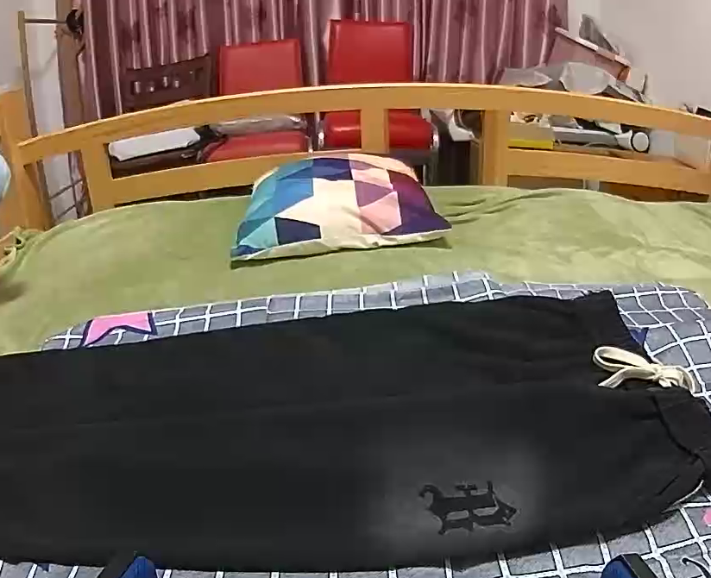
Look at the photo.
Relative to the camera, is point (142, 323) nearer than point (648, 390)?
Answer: no
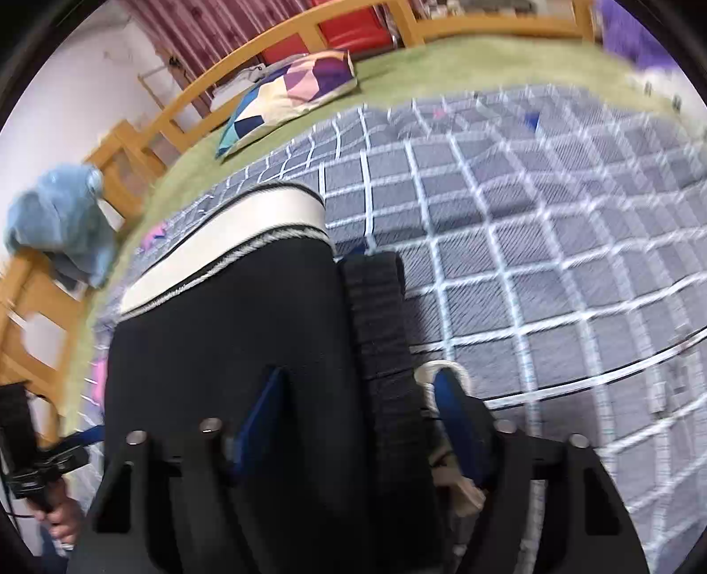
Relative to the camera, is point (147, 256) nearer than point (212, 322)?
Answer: no
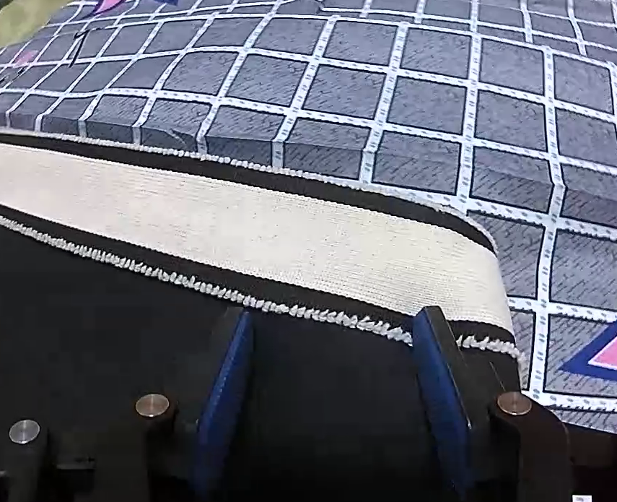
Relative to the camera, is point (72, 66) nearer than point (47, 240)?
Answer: no
